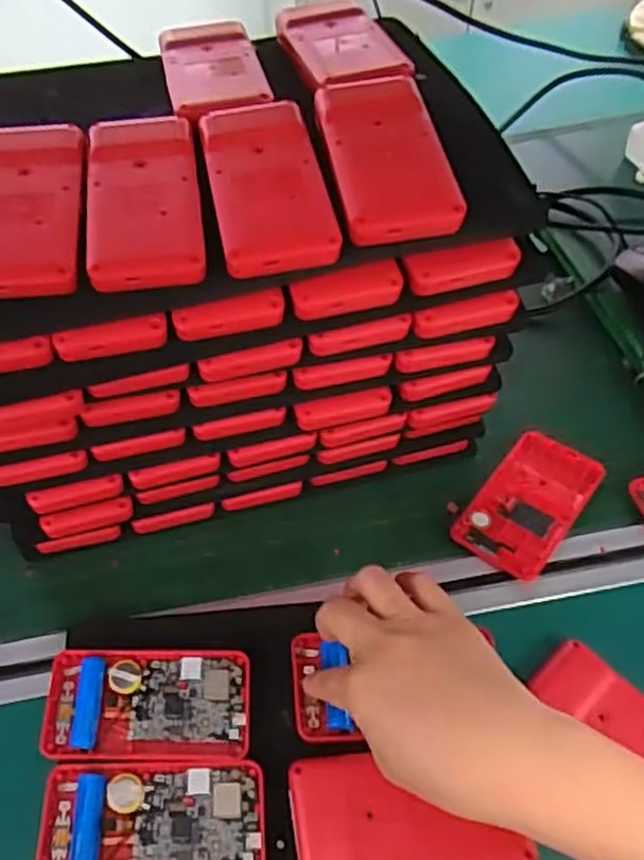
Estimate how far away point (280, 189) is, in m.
0.386
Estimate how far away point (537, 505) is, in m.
0.495
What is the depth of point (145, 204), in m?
0.382
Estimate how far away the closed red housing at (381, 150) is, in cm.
40.4
